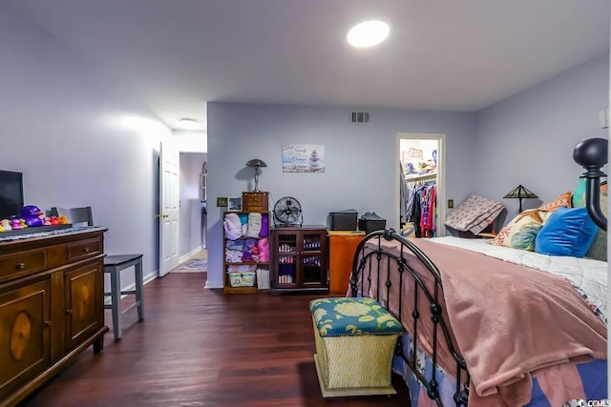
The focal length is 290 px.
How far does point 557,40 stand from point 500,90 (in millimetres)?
1072

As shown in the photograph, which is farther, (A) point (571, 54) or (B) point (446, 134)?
(B) point (446, 134)

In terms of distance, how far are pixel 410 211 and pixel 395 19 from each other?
11.1 ft

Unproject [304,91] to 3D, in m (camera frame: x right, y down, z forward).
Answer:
(-0.02, -1.32, 3.42)

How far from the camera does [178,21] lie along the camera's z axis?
2074 mm

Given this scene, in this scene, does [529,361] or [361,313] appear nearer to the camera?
[529,361]

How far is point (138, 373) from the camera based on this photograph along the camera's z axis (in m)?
1.90

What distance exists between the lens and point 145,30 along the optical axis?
218 cm

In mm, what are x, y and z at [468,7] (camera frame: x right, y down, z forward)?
(1071, -1293, 1907)

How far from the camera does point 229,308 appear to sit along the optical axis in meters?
3.06

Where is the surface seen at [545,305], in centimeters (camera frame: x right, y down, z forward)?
(89, 38, 108)

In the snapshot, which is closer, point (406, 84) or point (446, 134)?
point (406, 84)

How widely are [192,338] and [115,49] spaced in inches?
99.1

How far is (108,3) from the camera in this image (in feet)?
6.17

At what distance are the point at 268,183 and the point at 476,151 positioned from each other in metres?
3.01

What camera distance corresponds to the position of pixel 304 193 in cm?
396

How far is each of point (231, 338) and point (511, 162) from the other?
3.71m

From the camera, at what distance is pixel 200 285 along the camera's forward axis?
3879 mm

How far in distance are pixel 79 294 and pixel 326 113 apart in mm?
3260

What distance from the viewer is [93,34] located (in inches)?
88.4

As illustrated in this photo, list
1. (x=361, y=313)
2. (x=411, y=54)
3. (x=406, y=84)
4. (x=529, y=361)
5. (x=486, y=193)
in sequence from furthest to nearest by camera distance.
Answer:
(x=486, y=193) → (x=406, y=84) → (x=411, y=54) → (x=361, y=313) → (x=529, y=361)

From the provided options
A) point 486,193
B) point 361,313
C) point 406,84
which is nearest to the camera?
point 361,313

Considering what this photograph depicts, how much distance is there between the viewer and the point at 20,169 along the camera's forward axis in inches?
79.0
